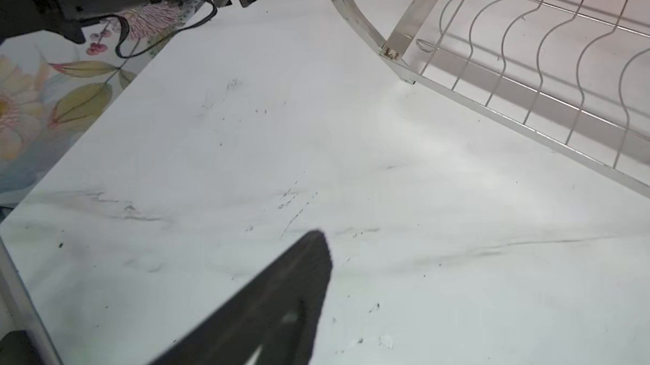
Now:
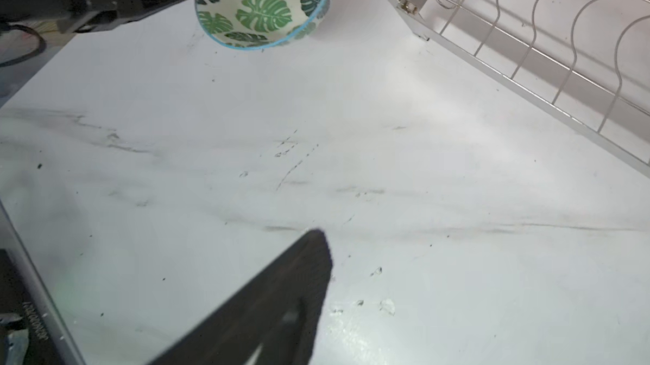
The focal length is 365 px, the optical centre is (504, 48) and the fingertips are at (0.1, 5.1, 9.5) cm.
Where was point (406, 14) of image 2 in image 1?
[390, 61]
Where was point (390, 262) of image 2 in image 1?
[386, 296]
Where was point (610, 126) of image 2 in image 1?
[576, 137]
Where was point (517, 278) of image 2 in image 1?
[506, 297]
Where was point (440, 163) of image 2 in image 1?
[428, 195]
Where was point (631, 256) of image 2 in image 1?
[613, 262]
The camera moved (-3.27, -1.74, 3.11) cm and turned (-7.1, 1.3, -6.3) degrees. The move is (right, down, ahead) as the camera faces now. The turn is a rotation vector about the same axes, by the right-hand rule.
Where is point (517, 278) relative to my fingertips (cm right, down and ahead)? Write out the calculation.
Match in image 1: (506, 297)
Lens distortion: small
Corrected for the turn = (506, 297) rotated by (7.1, -1.3, 6.3) degrees = (475, 234)
Parallax in y = 234 - 278 = -44 px
Pixels from centre = 234 - 48 = 186 px
Depth = (focal length * move down - pixels from centre * move ahead) / parallax = (365 * (-1.74) - 186 * 3.11) / (-44) = (-635.1 - 578.46) / (-44) = -1213.56 / (-44) = 27.6 cm
Right of the camera ~ 1.0 cm
Down from the camera ~ 16.3 cm
Offset = (right, down, depth) - fingertips = (1.0, 16.3, 27.6) - (0.1, 5.1, 9.5) = (0.9, 11.2, 18.1) cm
Between the fingers? no
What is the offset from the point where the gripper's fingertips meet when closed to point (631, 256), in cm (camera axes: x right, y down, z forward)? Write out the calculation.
Match in image 1: (613, 262)
Lens distortion: small
Corrected for the turn = (613, 262) rotated by (7.1, -1.3, 6.3) degrees = (578, 213)
Parallax in x = 578 - 631 = -53 px
Pixels from centre = 578 - 504 = 74 px
Depth = (focal length * move right - pixels from centre * move ahead) / parallax = (365 * (-3.27) - 74 * 3.11) / (-53) = (-1193.55 - 230.14) / (-53) = -1423.69 / (-53) = 26.9 cm
Right of the camera ~ 9.3 cm
Down from the camera ~ 14.4 cm
Offset = (right, down, depth) - fingertips = (9.3, 14.4, 26.9) - (0.1, 5.1, 9.5) = (9.2, 9.3, 17.4) cm
Between the fingers? no
